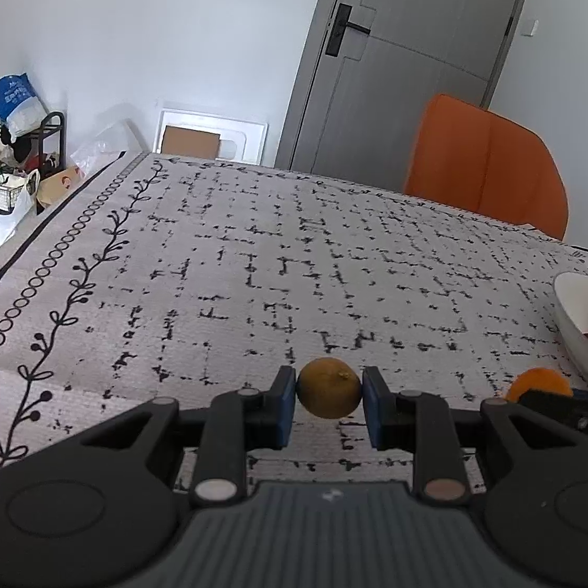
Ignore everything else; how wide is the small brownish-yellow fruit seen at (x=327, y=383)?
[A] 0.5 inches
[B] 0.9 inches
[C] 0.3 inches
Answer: B
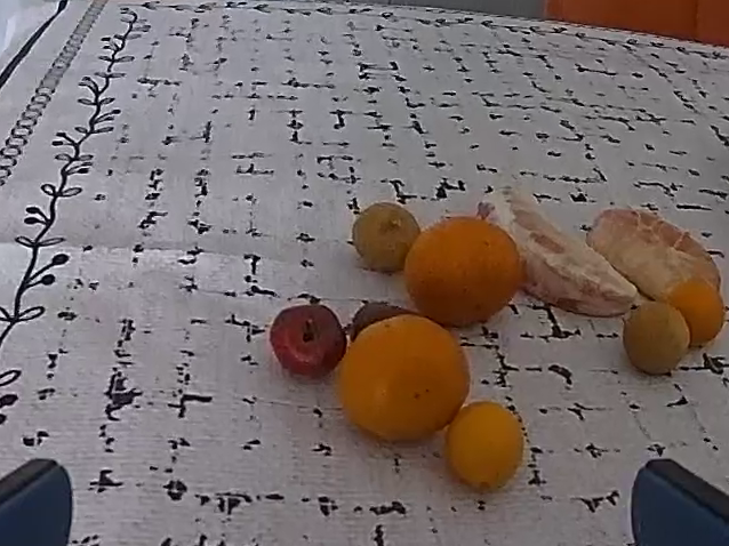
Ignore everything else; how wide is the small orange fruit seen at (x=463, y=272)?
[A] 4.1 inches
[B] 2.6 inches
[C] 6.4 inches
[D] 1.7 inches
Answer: D
